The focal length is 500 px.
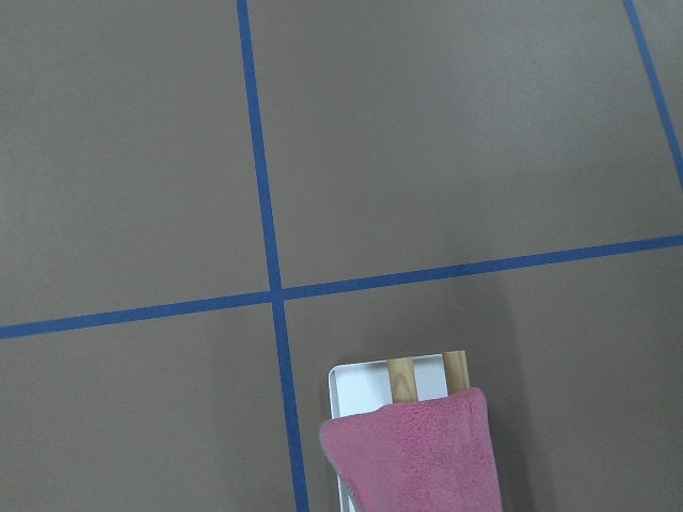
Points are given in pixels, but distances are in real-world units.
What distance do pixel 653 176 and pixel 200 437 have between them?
476mm

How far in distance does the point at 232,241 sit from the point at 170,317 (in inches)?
3.22

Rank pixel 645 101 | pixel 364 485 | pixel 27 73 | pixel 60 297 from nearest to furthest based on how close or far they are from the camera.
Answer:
1. pixel 364 485
2. pixel 60 297
3. pixel 27 73
4. pixel 645 101

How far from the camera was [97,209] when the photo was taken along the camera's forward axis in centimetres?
43.1

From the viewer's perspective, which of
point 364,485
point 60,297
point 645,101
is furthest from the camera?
point 645,101

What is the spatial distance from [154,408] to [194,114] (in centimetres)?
26.0

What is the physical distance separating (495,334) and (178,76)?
0.373 meters

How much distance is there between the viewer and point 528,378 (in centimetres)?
42.6

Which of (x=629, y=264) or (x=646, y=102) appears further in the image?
(x=646, y=102)

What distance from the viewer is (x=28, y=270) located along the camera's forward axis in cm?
41.5

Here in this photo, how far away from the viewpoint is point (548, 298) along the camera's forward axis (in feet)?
1.451

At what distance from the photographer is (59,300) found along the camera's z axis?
0.412m

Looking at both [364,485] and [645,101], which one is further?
[645,101]

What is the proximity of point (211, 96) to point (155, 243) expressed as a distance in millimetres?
148

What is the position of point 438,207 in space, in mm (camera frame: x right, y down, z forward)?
(88, -47, 454)

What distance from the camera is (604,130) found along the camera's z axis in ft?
1.587

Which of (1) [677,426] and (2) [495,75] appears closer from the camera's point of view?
(1) [677,426]

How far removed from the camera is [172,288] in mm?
420

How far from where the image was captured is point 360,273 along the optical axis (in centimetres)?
43.5

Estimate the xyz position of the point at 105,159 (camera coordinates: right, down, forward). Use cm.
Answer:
(-21.1, -8.9, 44.1)

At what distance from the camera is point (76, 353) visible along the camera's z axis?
404mm

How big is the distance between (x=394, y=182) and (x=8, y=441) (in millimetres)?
382

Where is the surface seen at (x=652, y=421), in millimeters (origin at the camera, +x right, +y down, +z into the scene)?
(267, 140, 425)
